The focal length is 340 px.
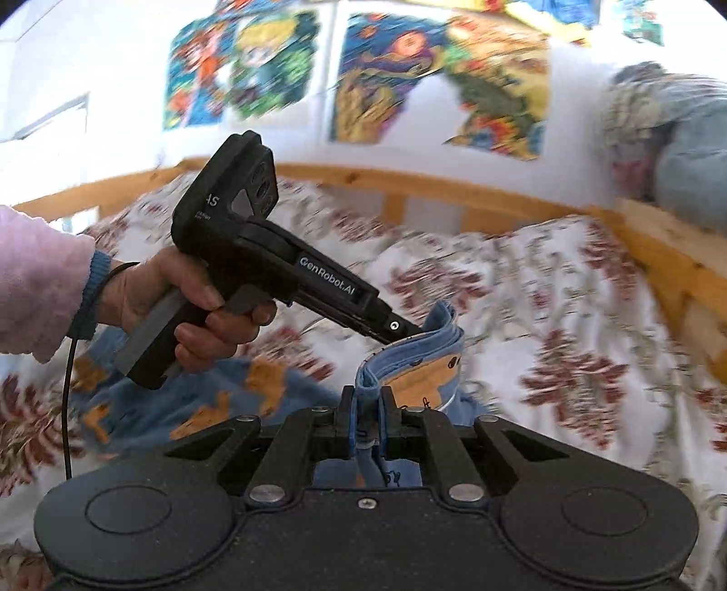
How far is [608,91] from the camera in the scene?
0.524 metres

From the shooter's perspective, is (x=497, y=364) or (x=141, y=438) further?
(x=497, y=364)

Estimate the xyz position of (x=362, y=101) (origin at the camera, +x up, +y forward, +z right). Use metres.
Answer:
(0.518, 0.717, -0.014)

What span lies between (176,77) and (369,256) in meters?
0.857

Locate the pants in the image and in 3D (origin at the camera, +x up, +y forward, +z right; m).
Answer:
(191,400), at (-0.088, 0.303, -0.178)

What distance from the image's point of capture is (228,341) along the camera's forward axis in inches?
7.43

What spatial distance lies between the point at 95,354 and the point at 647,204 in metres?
1.003

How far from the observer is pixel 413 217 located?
2.513 feet

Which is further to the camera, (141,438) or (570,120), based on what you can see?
(570,120)

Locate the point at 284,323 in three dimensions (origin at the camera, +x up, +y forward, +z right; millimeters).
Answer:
(-15, 466, -117)

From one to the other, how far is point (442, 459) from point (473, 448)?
1.8 centimetres

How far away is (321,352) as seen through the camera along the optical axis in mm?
435

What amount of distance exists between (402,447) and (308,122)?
0.862 meters

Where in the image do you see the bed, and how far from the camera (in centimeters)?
(568, 296), 46.8 centimeters

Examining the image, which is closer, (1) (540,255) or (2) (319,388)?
(2) (319,388)

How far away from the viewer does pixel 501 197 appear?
0.702m

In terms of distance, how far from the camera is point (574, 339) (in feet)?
1.345

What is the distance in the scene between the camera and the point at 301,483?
0.061 metres

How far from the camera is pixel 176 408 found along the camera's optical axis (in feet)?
0.960
